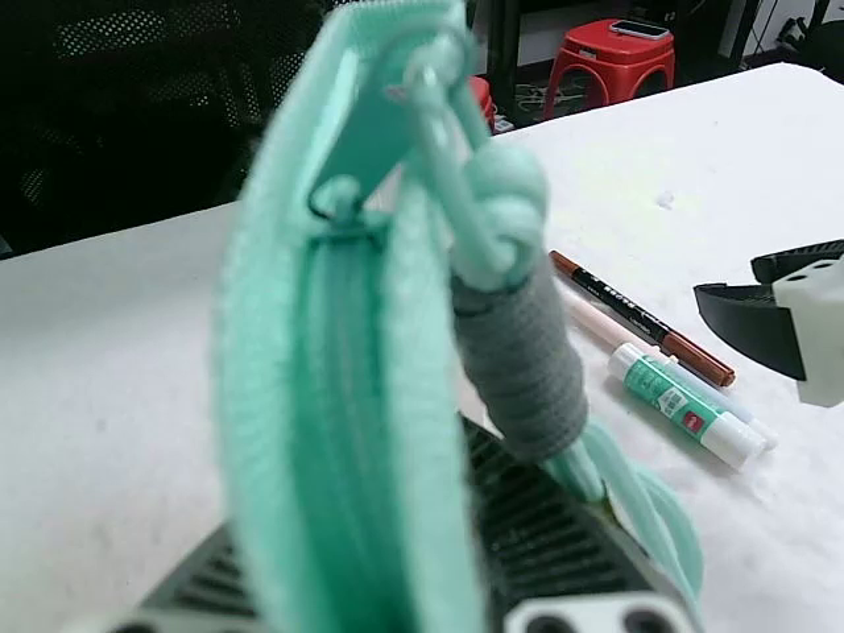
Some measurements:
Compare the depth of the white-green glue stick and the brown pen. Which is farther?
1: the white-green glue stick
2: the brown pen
2
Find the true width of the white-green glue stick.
0.019 m
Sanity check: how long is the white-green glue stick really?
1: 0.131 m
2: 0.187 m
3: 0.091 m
3
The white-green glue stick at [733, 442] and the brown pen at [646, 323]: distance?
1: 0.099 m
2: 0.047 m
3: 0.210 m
1
